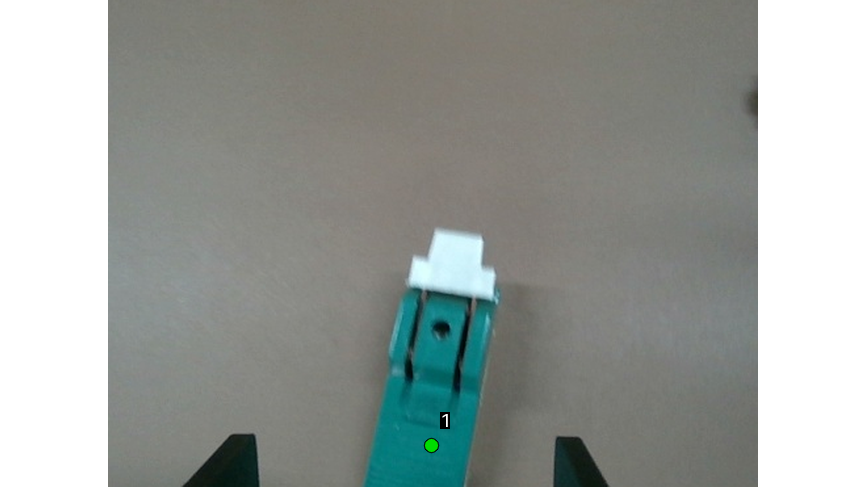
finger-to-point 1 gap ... 65 millimetres.
